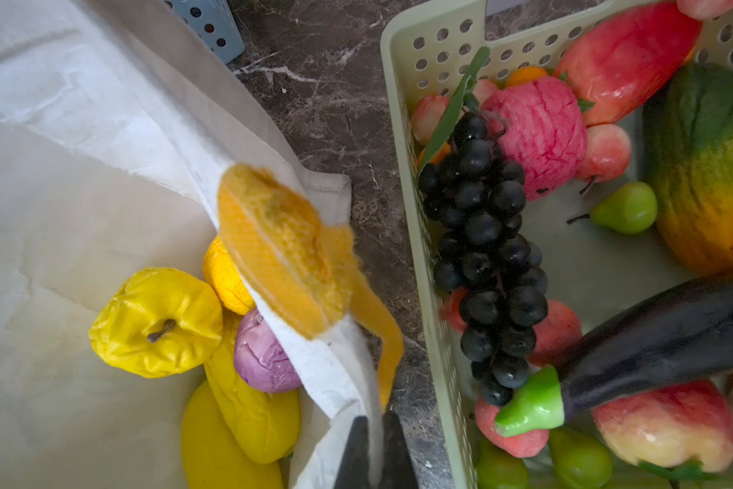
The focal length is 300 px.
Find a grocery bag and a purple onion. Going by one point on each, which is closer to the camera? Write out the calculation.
Grocery bag: at (108, 122), depth ~ 11.3 cm
Purple onion: at (261, 360), depth ~ 17.5 cm
Depths: 11.3 < 17.5
Closer to the camera: grocery bag
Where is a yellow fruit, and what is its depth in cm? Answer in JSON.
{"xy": [155, 331], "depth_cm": 17.8}
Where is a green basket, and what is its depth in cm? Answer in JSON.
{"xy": [604, 269], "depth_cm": 20.9}
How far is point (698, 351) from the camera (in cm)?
13.8
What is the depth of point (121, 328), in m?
0.166
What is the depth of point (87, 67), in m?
0.089
